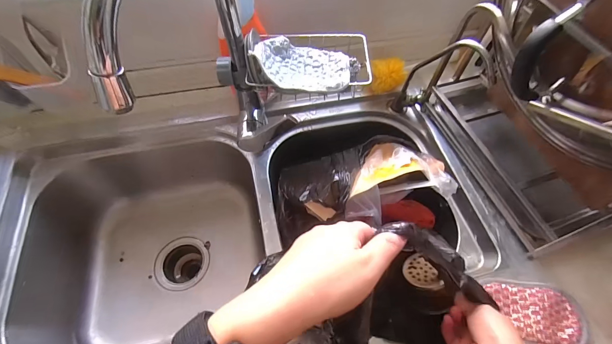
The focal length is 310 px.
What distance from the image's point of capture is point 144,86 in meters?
0.603

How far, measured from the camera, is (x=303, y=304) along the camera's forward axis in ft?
0.619

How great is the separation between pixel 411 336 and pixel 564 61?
1.325 ft

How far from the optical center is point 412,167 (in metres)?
0.454

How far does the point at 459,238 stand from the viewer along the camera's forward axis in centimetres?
51.0

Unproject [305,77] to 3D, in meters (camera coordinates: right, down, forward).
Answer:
(0.000, -0.138, 0.446)

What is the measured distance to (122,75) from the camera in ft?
0.900

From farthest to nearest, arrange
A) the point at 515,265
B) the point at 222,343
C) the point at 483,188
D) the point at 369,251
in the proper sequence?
the point at 483,188
the point at 515,265
the point at 369,251
the point at 222,343

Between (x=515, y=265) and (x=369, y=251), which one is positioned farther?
(x=515, y=265)

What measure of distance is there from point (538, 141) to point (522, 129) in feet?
0.115

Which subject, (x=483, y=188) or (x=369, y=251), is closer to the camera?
(x=369, y=251)

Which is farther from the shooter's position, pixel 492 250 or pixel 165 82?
pixel 165 82

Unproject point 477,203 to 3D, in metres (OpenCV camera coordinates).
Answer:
(0.288, 0.052, 0.508)

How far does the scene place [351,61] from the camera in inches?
17.82

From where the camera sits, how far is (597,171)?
1.307ft

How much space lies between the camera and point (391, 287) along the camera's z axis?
1.405ft

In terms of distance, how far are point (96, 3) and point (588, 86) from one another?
1.702 ft

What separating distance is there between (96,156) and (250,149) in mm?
282

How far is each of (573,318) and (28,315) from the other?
0.789m

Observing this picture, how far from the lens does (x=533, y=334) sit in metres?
0.393

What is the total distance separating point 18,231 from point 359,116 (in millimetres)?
626

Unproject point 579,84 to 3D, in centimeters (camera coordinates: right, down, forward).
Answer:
(33.8, -10.8, 36.8)

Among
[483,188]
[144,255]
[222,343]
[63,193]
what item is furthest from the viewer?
[144,255]
